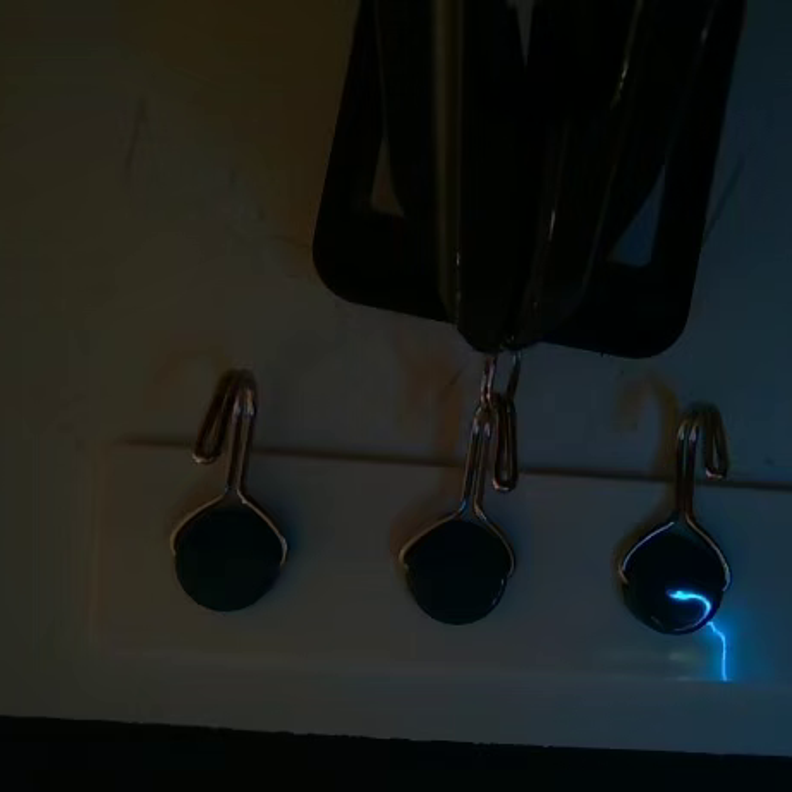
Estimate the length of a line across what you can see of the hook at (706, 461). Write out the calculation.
Physical size ≈ 1.0 cm
Edges: (676, 461), (729, 461)
Size in pixels = 729 − 676 = 53 px
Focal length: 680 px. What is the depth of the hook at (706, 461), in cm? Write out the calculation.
Distance from the camera = focal length × physical size / size in pixels = 680 × 1.0 / 53 = 12.8 cm
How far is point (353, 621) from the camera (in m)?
0.131
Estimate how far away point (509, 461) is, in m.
0.131
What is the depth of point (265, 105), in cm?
12.5
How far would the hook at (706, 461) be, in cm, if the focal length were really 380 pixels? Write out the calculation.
Distance from the camera = focal length × physical size / size in pixels = 380 × 1.0 / 53 = 7.2 cm
